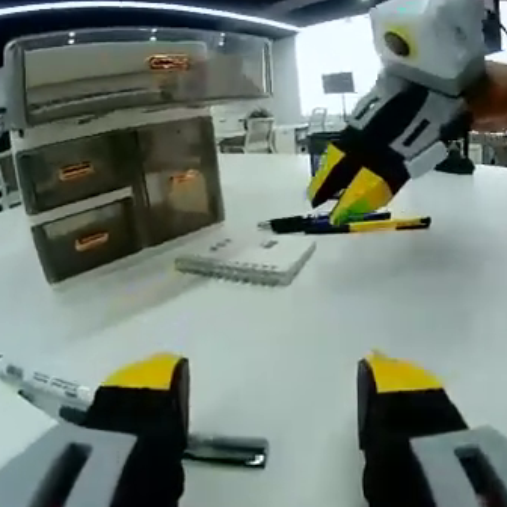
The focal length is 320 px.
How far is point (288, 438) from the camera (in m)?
0.112
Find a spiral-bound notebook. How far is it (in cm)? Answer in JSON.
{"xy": [272, 260], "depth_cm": 26.5}
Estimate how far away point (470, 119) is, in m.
0.193
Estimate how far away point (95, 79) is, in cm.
16.7
